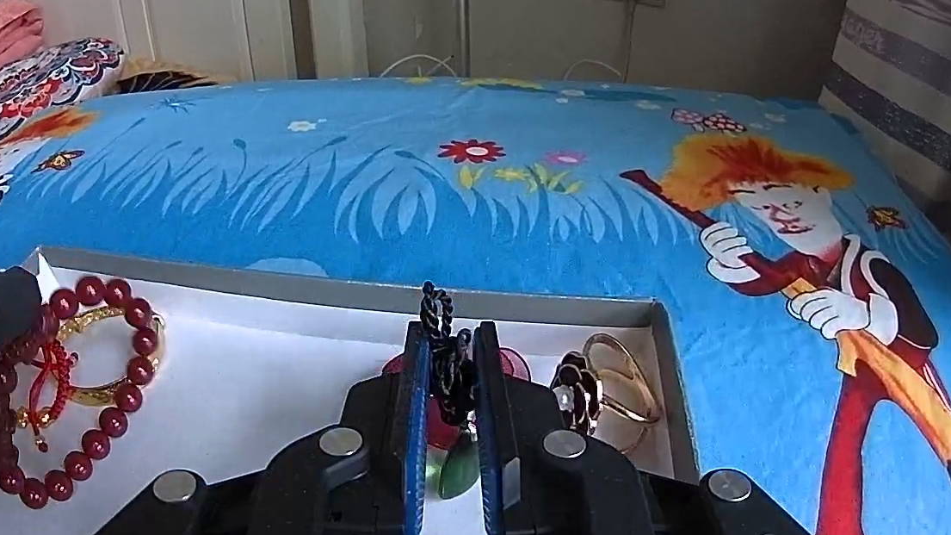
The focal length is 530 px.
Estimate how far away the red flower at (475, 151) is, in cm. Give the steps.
Real size ≈ 4.0 cm
Edges: (440, 151), (503, 151)
Size in pixels = 503 - 440 = 63 px
Distance from the camera = focal length * real size / size in pixels = 530 * 4.0 / 63 = 33.7 cm
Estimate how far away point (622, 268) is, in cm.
24.1
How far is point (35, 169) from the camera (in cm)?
33.3
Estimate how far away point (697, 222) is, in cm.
26.8
